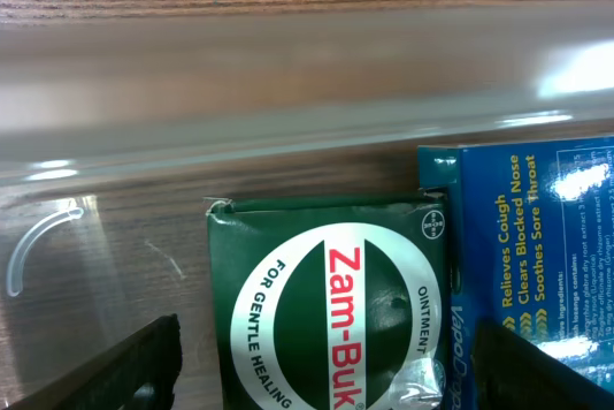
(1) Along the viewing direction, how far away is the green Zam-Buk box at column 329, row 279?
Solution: 3.6 in.
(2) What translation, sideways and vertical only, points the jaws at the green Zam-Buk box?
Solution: Right by 0.0 in and up by 0.6 in.
